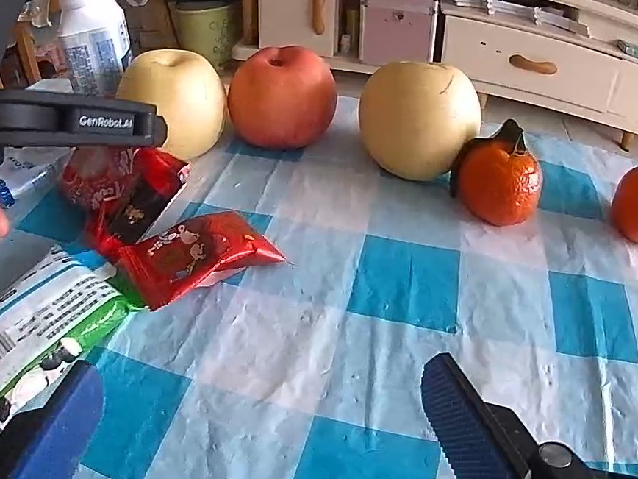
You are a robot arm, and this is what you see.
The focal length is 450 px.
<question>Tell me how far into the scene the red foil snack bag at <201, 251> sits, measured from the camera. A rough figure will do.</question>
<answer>8 inches.</answer>
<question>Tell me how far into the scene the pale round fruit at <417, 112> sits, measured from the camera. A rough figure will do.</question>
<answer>10 inches.</answer>
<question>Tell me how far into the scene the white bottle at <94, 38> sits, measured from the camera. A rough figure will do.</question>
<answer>11 inches.</answer>
